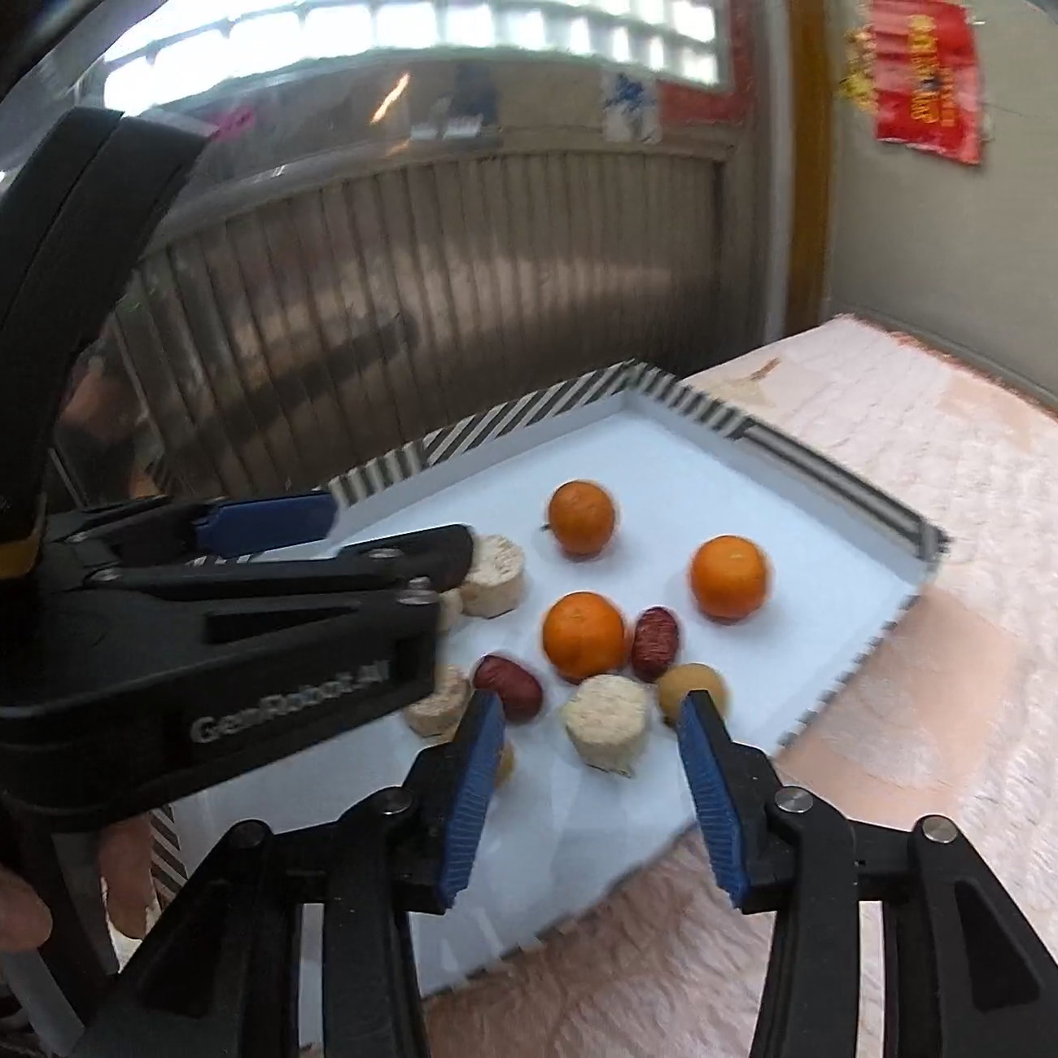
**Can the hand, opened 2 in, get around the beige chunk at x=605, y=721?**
yes

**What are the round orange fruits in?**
The orange fruits are in a shallow white tray.

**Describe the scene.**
A shallow white tray with a striped rim sits on a pale pink textured surface, holding small orange fruits, dark red oval items and pale cylindrical chunks. Black gripper jaws with blue pads reach in from the bottom, and another black gripper comes in from the left. Behind the tray are a ribbed metallic panel and a wall with a red item hanging on it.

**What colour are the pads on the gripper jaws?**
Blue

